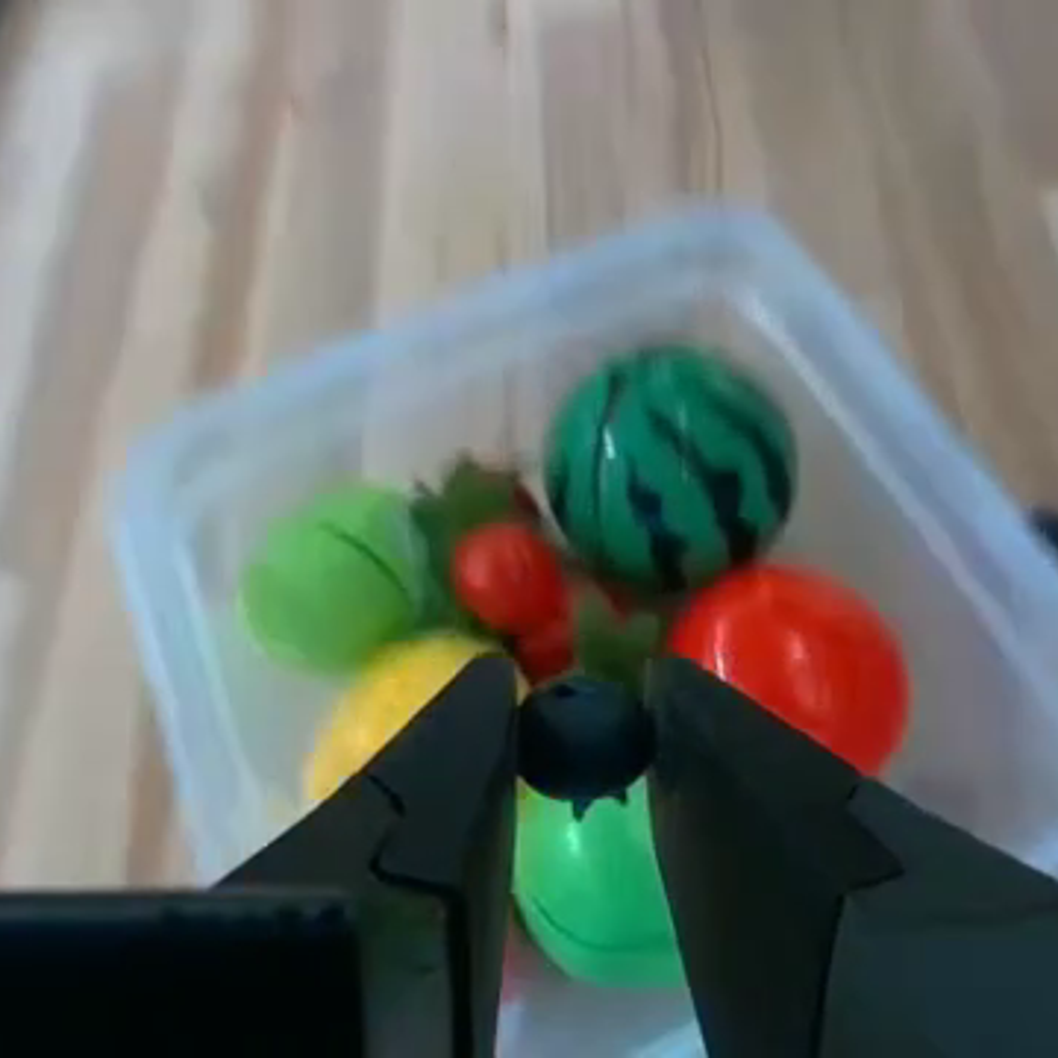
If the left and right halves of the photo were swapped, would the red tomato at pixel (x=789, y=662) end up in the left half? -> yes
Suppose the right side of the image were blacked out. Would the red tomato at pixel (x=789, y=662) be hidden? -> yes
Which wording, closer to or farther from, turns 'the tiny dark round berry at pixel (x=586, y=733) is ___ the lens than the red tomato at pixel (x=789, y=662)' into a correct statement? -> closer to
